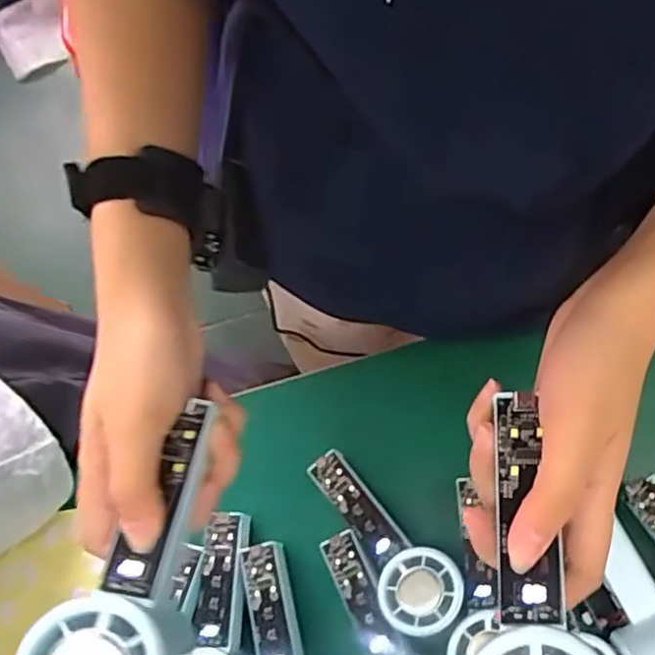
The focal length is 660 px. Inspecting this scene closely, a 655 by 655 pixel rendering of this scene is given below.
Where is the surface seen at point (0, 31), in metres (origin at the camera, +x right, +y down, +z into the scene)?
(-0.606, -0.562, 1.578)

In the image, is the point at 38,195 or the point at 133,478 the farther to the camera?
the point at 38,195

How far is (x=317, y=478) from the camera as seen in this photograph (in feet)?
1.586

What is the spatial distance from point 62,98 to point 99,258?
4.639 ft

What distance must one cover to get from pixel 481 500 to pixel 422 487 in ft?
0.783

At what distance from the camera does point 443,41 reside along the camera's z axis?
24.2 centimetres

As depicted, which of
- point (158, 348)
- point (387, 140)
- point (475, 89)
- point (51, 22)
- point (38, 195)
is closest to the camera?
point (475, 89)

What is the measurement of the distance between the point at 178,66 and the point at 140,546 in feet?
0.742

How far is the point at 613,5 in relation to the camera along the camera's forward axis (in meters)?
0.213

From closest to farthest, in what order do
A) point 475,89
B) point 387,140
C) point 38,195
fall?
point 475,89, point 387,140, point 38,195

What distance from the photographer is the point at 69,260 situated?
4.624 feet

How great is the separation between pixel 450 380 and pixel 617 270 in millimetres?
267

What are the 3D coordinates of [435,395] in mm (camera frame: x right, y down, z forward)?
(91, 58, 522)

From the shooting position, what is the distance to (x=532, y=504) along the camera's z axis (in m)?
0.232

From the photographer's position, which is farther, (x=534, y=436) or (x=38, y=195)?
(x=38, y=195)

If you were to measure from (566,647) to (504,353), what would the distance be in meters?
0.315

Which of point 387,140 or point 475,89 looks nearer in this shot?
point 475,89

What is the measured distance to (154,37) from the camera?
354 millimetres

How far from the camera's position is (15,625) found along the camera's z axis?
20.17 inches

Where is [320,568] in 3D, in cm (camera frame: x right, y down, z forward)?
(-0.1, 18.7, 49.8)

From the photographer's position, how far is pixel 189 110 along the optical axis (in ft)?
1.195

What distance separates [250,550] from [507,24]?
38.4 centimetres

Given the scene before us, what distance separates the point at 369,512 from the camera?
0.461 meters
